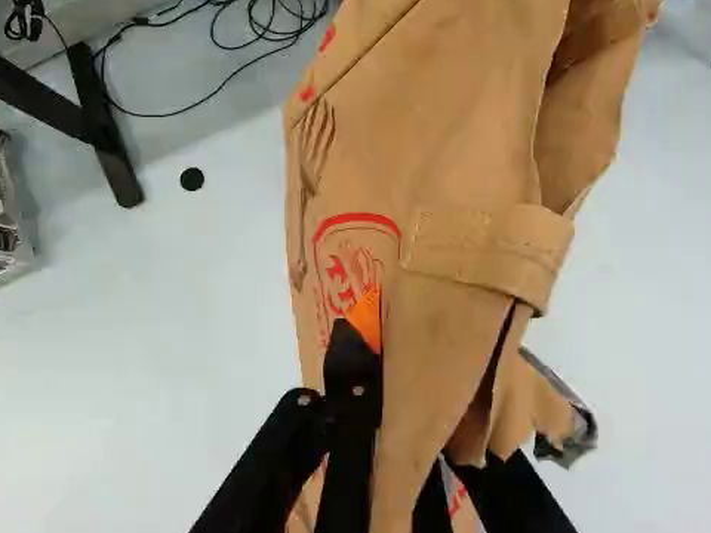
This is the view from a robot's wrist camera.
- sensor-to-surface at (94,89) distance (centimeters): 113.5
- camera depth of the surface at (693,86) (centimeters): 98.8
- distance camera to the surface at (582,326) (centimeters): 96.0
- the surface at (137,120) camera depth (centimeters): 115.8
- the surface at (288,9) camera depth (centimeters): 115.4
